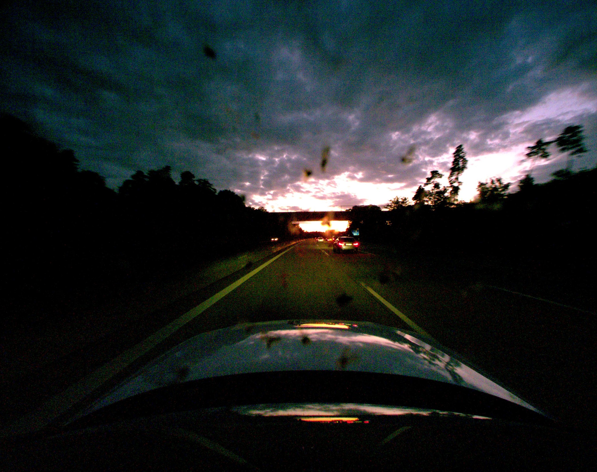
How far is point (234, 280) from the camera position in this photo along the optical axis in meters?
7.58

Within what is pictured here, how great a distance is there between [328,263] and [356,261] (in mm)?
2074

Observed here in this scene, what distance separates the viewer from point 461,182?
7839 cm

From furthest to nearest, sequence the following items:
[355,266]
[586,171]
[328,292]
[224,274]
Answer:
[586,171] → [355,266] → [224,274] → [328,292]

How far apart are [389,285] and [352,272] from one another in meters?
2.39

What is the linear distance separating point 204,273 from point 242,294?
2.18 m

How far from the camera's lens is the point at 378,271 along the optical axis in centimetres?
941

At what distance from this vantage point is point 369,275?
8256 millimetres

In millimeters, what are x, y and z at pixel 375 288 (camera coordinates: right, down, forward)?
(2060, 1496, 6286)

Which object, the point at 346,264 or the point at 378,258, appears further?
the point at 378,258

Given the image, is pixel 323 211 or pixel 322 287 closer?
pixel 322 287

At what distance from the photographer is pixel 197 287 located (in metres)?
6.37

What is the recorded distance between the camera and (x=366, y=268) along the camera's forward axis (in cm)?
1005

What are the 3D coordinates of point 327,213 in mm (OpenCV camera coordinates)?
(4975, -4071, 44781)

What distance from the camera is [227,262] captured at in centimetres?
938

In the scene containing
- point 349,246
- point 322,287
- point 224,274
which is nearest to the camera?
point 322,287

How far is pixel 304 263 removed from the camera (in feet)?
40.1

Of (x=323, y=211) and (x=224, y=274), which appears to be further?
(x=323, y=211)

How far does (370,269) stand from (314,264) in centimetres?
306

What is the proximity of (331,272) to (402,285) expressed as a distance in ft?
9.74

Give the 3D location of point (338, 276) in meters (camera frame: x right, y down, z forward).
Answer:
(1.30, 1.51, 8.10)

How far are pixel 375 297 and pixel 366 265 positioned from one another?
19.6ft

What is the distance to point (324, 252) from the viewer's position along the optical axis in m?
19.8
